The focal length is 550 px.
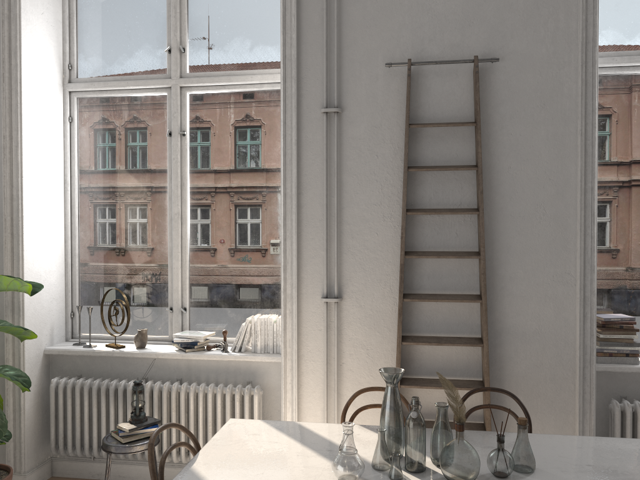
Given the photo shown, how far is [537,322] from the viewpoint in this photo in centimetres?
326

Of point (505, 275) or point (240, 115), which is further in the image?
point (240, 115)

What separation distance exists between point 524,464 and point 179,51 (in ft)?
11.4

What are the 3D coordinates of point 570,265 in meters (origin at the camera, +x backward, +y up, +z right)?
(-3.23, -0.12, 1.46)

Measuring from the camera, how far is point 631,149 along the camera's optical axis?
3.64 metres

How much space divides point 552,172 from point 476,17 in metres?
1.02

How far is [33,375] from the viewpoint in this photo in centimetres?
385

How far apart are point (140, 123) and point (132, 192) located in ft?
1.70

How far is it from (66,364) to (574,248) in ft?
11.5

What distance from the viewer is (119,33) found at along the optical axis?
164 inches

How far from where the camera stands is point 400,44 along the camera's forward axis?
11.0 feet

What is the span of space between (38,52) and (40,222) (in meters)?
1.20

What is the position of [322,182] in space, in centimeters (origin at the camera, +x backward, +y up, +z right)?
(-344, 38, 2)

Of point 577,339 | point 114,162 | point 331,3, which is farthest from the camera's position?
point 114,162

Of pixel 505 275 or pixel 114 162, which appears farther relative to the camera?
pixel 114 162

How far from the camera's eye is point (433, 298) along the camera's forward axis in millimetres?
3263

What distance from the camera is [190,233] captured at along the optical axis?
4.10 m

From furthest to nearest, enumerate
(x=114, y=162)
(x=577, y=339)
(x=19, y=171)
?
(x=114, y=162)
(x=19, y=171)
(x=577, y=339)

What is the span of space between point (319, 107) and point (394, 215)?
821mm

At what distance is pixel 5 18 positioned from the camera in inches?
146

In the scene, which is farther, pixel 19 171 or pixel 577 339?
pixel 19 171

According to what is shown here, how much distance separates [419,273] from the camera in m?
3.36

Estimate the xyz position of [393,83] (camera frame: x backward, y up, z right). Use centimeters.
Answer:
(-336, 98, 45)
